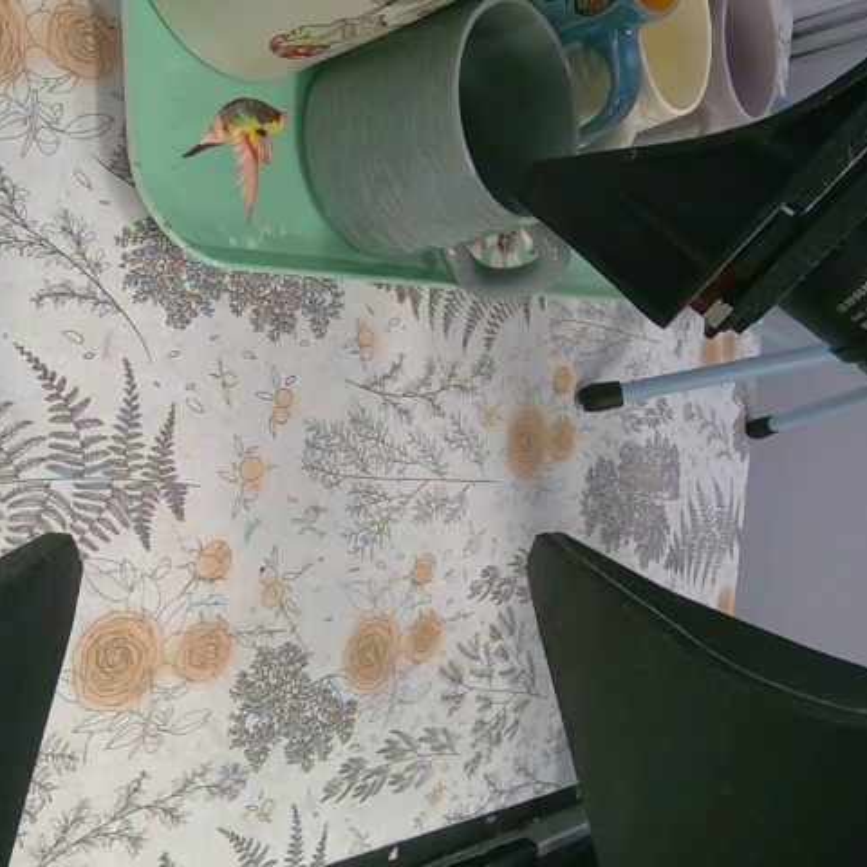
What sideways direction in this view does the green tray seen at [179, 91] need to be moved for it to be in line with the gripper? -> Right.
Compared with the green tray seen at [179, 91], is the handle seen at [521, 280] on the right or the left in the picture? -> Right.
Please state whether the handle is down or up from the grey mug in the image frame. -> Down.
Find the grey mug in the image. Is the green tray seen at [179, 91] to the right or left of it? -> Left.
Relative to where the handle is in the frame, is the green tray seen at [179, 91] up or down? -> Up.
